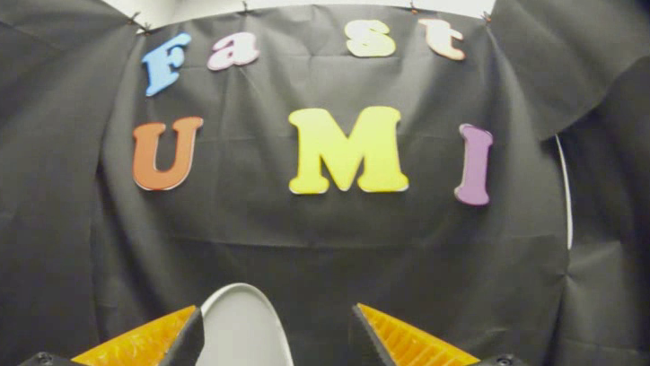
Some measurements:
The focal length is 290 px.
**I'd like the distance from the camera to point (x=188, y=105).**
43.6in.

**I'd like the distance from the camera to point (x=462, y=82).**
41.3in.

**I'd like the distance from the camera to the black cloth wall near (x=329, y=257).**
38.2in.

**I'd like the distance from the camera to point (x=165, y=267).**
38.3in.

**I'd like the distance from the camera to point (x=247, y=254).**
38.8in.

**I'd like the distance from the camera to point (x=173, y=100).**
44.2in.

